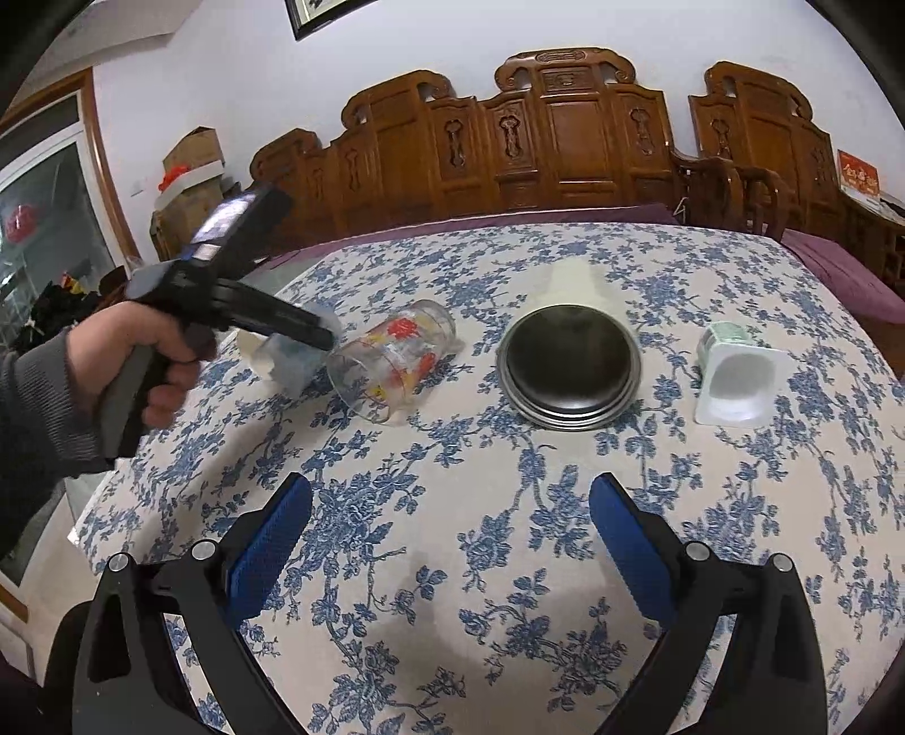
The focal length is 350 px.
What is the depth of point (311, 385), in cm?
34.2
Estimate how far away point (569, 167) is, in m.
1.017
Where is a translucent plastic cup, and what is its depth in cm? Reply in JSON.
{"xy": [375, 374], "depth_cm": 24.7}
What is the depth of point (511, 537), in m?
0.177
